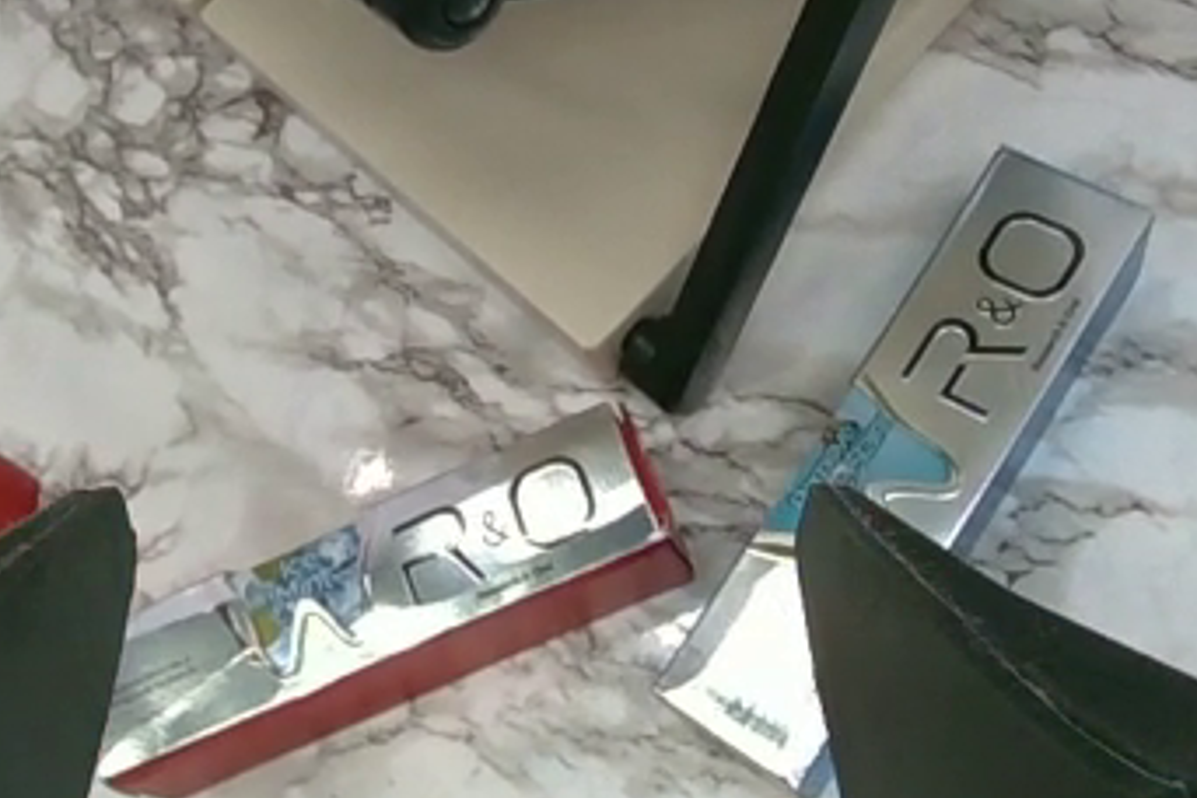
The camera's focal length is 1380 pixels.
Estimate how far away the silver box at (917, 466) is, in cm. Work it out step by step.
True size ≈ 4.7 cm
Edge pixels: (837, 414), (987, 511)
Size in the image = √((987 - 837)² + (511 - 414)²) = 179 px
Distance from the camera = focal length × true size / size in the image = 1380 × 4.7 / 179 = 36.2 cm
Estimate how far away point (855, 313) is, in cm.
43.4
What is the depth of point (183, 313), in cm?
51.9
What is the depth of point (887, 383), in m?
0.381
